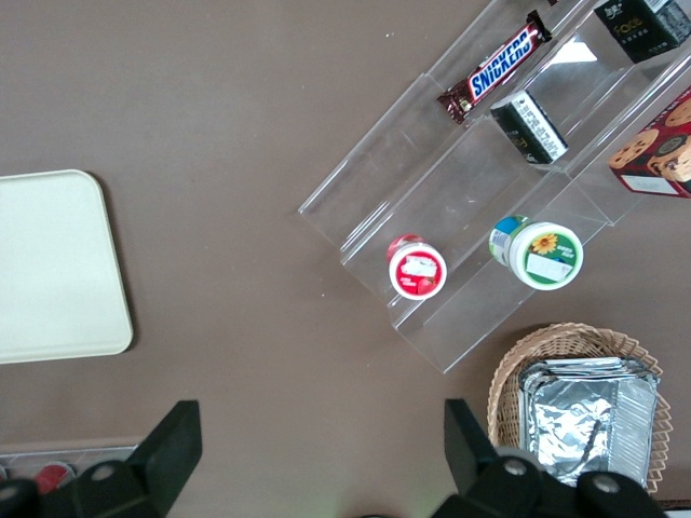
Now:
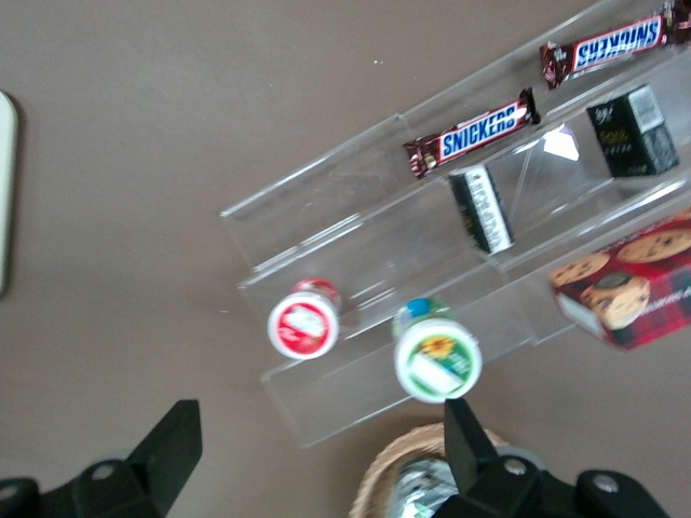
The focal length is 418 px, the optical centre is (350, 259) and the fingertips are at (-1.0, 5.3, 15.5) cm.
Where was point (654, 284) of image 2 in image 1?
out of view
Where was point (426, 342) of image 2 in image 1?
[534, 243]
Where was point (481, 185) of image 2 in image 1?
[527, 107]
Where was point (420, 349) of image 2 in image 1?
[531, 250]
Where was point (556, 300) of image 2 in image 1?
[622, 180]
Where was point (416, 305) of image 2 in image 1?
[504, 224]
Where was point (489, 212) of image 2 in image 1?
[540, 127]
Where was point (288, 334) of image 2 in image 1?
[409, 281]
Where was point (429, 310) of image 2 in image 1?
[519, 222]
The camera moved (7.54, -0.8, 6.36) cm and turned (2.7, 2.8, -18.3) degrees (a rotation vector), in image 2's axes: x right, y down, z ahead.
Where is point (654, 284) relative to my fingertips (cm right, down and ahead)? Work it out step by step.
Same point in image 1: out of view, so can't triangulate
Depth by eye ~ 26.1 cm
Right of the camera ~ 19.3 cm
Down from the camera ~ 1.6 cm
Offset = (right, down, depth) - fingertips = (19.3, 1.6, 26.1) - (-1.0, 5.3, 15.5) = (20.3, -3.7, 10.6) cm
Would closing now pinch that exact spot? no
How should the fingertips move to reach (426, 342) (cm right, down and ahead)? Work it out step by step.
Same point in image 1: (534, 243)
Lens distortion: small
With the camera's turn undone = (534, 243) rotated by (-2.7, -2.8, 18.3) degrees = (504, 317)
Shift in x = 504 - 426 = 78 px
Pixels from centre = 504 - 350 = 154 px
Depth = (focal length * move right - pixels from centre * move ahead) / shift = (418 * 7.54 - 154 * 6.36) / 78 = (3151.72 - 979.44) / 78 = 2172.28 / 78 = 27.8 cm
Right of the camera = (x - centre x) * depth / focal length = (426 - 350) * 27.8 / 418 = 5.1 cm
Down from the camera = (y - centre y) * depth / focal length = (342 - 259) * 27.8 / 418 = 5.5 cm
Offset = (right, down, depth) - fingertips = (5.1, 5.5, 27.8) - (-1.0, 5.3, 15.5) = (6.1, 0.2, 12.3) cm
Would closing now pinch that exact spot? no
